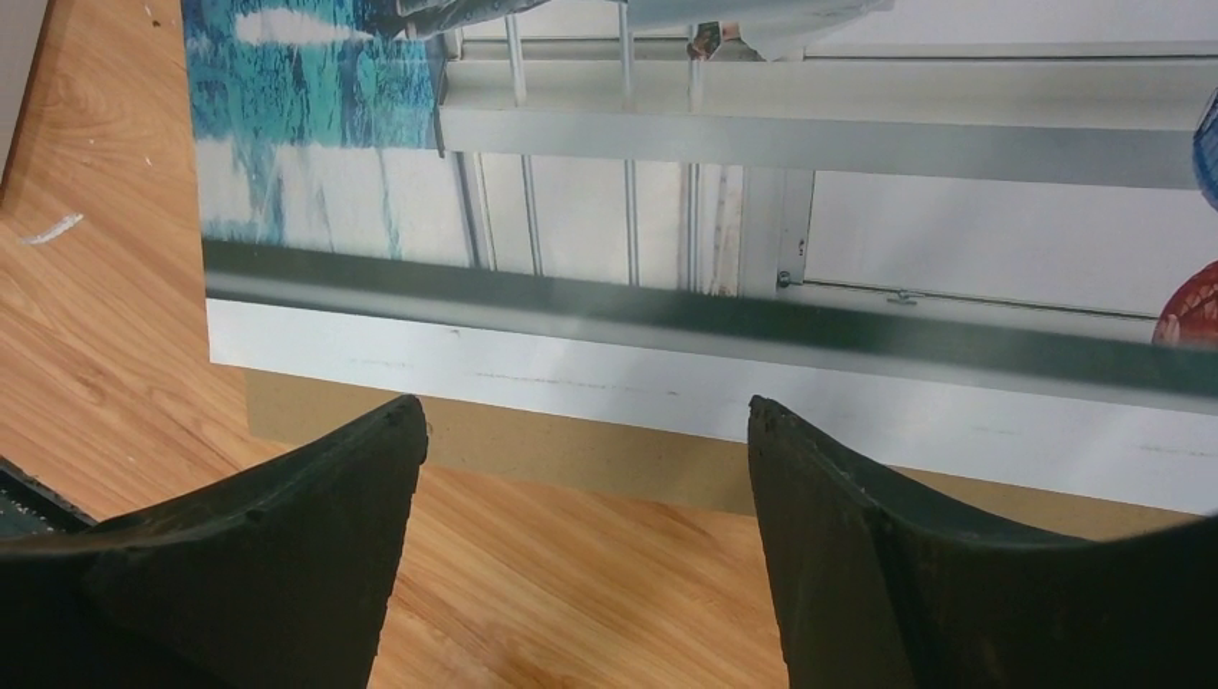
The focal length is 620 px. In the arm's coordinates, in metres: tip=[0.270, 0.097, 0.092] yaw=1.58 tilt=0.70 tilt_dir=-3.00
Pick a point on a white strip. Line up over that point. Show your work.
White strip: at (1122, 452)
Where the gripper would land: (603, 367)
Error right in the picture: about 0.141 m
Error up in the picture: about -0.015 m
Picture right, in the arm's axes = (cos(yaw), sin(yaw)) = (cos(1.58), sin(1.58)) = (-0.009, 1.000)
Picture up, in the arm's axes = (-sin(yaw), cos(yaw)) = (-1.000, -0.009)
Move = error right * picture right + error up * picture up = 0.141 * (-0.009, 1.000) + (-0.015) * (-1.000, -0.009) = (0.014, 0.141) m
Target = tip + move = (0.270, 0.097) + (0.014, 0.141) = (0.284, 0.238) m
Distance to move = sqrt(0.014^2 + 0.141^2) = 0.142 m
Lined up already (within 0.02 m)? 0.142 >= 0.02, so no
